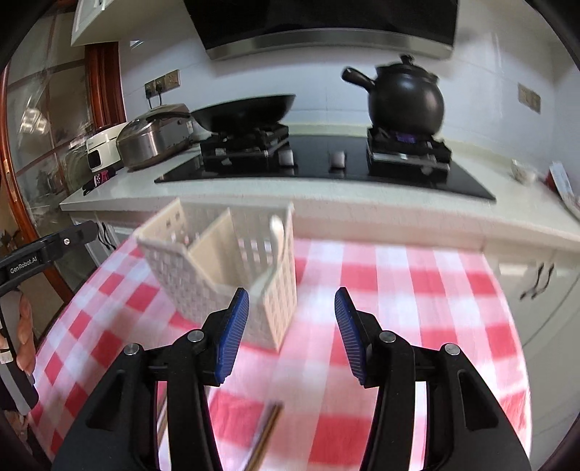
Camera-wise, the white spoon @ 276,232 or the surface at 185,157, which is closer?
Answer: the white spoon @ 276,232
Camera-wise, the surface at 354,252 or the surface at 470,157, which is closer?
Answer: the surface at 354,252
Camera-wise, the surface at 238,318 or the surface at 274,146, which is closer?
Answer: the surface at 238,318
